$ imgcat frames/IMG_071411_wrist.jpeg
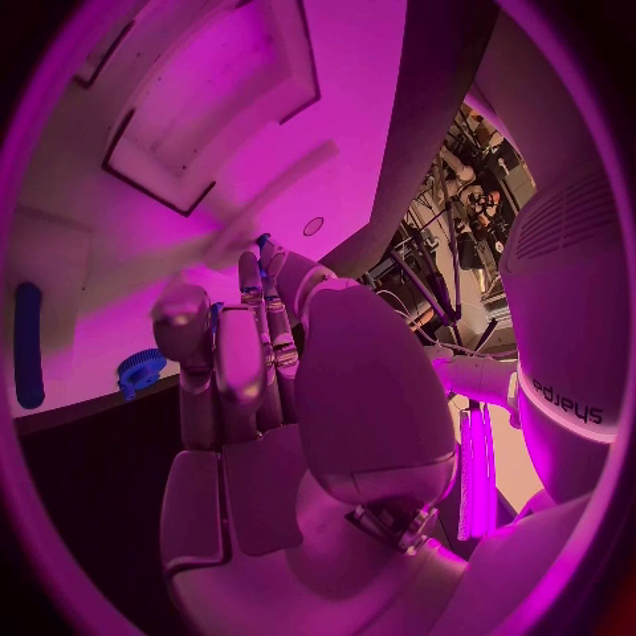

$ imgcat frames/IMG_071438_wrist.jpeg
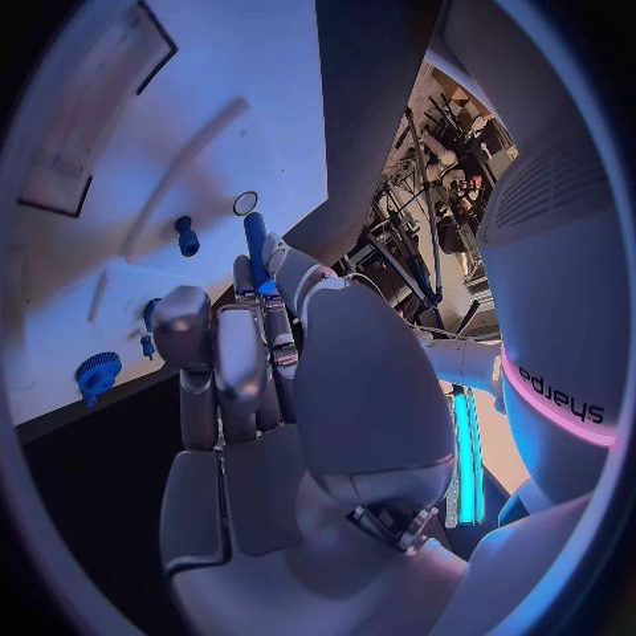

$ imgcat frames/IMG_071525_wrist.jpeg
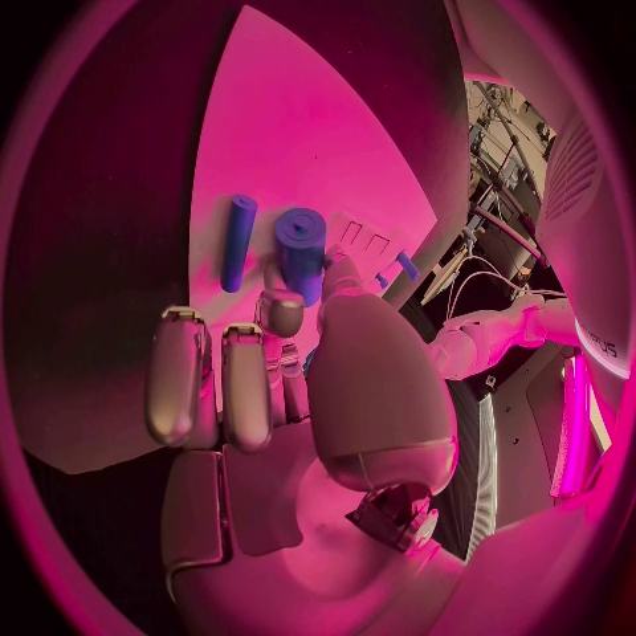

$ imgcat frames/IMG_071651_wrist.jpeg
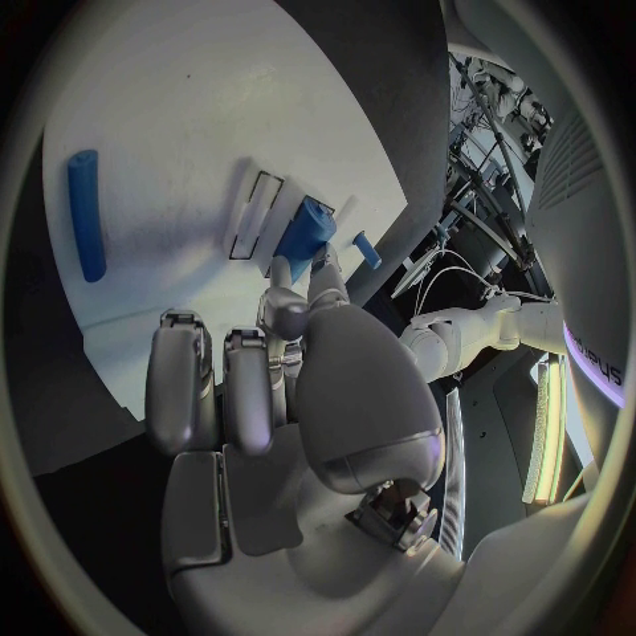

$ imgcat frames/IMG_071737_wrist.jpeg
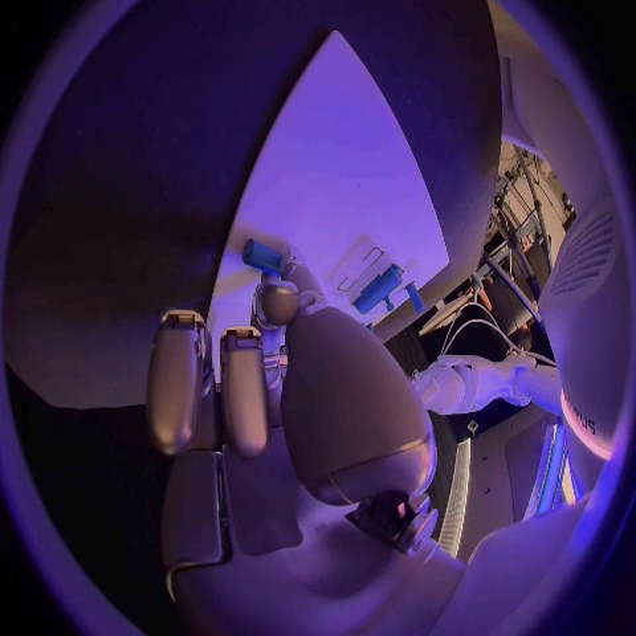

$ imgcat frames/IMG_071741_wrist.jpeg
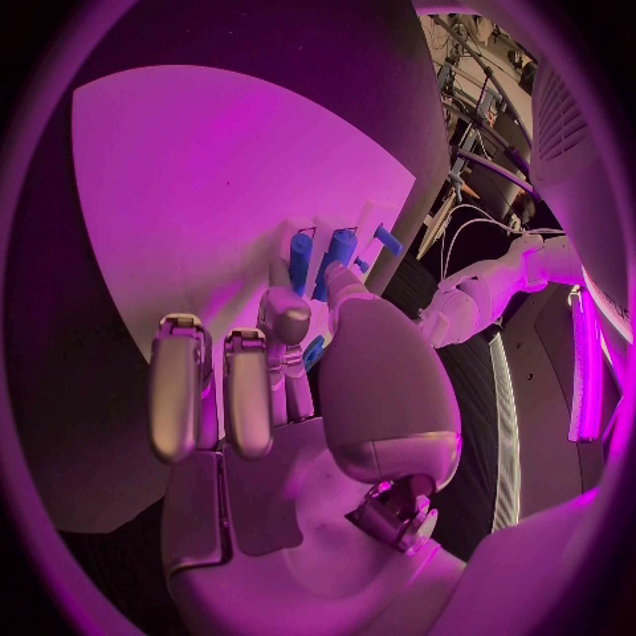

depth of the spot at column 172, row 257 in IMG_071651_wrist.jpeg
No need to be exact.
4 in
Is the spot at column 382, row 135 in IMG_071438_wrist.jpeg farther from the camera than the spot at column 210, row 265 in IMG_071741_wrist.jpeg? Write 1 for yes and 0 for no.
1
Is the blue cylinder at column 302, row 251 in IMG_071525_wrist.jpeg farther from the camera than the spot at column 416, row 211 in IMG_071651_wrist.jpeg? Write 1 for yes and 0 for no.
0
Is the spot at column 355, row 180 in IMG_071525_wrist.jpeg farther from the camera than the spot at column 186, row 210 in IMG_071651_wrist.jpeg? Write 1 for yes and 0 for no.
1
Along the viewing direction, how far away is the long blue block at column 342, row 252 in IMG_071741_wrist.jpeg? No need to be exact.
6 in
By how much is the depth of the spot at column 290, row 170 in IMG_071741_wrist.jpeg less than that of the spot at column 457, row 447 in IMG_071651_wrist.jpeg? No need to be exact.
59 in
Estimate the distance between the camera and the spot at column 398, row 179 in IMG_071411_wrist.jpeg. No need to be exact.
7 in
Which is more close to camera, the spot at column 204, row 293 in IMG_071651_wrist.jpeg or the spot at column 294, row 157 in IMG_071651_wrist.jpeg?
the spot at column 294, row 157 in IMG_071651_wrist.jpeg
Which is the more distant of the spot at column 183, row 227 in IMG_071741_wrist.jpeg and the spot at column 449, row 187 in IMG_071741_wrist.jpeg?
the spot at column 449, row 187 in IMG_071741_wrist.jpeg
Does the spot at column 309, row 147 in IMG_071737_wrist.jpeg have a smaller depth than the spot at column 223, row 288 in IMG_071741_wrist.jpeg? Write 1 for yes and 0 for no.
1
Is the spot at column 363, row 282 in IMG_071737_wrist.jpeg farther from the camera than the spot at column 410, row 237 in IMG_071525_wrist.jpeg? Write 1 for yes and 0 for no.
0
